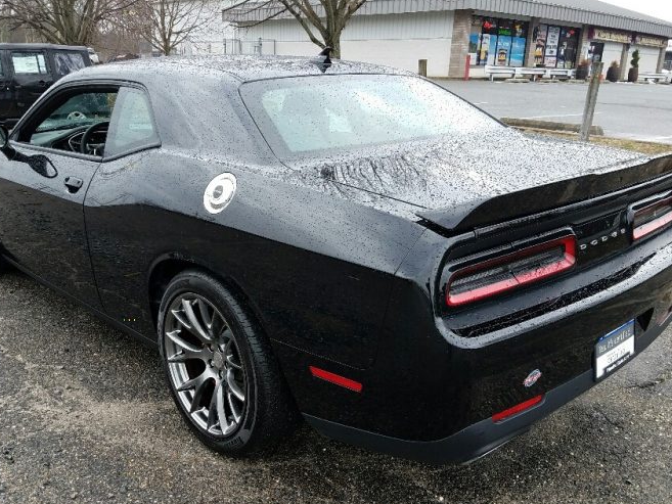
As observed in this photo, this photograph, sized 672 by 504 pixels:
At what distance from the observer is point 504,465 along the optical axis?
2.41 metres

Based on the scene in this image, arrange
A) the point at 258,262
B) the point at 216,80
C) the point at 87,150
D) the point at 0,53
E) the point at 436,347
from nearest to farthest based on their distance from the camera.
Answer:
the point at 436,347, the point at 258,262, the point at 216,80, the point at 87,150, the point at 0,53

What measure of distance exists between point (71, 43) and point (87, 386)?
1685 centimetres

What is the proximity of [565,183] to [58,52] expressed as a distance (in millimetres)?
11642

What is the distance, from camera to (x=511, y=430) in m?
1.90

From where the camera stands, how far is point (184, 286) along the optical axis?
2383 millimetres

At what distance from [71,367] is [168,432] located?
87cm

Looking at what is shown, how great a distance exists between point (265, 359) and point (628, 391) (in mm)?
1859

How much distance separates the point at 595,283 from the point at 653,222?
0.61m

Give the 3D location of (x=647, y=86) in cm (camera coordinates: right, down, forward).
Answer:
(1639, -869, 3282)

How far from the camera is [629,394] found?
2.92m

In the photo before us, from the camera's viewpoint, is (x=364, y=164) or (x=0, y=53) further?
(x=0, y=53)

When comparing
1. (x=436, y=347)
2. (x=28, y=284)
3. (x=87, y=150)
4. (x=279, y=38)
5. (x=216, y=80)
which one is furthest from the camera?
(x=279, y=38)

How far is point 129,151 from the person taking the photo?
2.73 meters

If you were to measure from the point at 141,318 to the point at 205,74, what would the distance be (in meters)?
1.12

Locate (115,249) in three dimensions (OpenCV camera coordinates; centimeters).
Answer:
(-98, -1, 271)

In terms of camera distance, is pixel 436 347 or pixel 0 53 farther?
pixel 0 53

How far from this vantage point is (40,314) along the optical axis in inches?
150

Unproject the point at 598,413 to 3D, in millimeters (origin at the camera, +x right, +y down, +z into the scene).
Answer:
(1180, 726, 2763)

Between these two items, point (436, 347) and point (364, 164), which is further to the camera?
point (364, 164)

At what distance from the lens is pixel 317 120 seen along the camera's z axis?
102 inches

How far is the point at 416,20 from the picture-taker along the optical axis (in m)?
34.9

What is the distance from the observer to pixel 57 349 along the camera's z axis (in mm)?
3365
